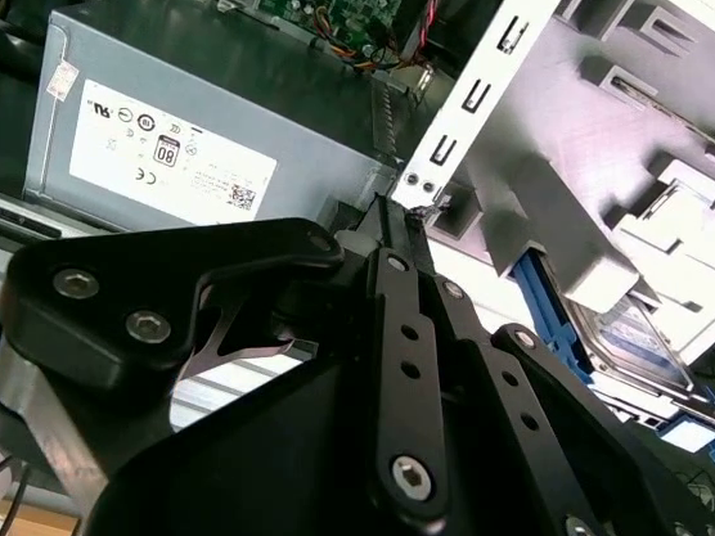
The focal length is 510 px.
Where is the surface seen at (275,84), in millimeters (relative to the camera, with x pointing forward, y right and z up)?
(221, -36, 81)

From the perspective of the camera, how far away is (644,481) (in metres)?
0.086

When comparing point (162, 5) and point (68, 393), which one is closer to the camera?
point (68, 393)

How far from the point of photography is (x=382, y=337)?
8.9 cm

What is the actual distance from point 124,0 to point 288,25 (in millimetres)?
113

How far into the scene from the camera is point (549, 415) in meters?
0.106

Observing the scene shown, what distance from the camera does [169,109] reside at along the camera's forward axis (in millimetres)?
193

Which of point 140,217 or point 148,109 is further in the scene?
point 140,217

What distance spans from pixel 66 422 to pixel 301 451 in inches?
1.26

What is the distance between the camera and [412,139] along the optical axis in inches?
9.76

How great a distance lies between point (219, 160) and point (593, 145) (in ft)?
0.883

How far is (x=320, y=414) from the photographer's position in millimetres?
77

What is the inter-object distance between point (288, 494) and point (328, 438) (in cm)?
1.2

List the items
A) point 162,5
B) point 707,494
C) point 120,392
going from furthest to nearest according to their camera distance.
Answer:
point 707,494 > point 162,5 > point 120,392

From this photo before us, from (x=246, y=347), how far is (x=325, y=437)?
0.123 ft

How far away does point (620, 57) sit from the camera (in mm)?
320

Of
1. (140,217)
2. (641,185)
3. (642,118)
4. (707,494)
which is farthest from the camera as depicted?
(707,494)

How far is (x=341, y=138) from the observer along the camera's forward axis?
206 millimetres

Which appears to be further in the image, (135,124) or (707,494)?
(707,494)

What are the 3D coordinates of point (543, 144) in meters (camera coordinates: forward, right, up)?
(0.353, 0.129, 0.086)

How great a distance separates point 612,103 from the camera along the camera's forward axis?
33.7 centimetres

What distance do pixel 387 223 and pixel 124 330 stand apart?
9.0cm

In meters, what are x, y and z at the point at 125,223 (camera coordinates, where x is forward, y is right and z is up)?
(0.219, -0.101, 0.020)
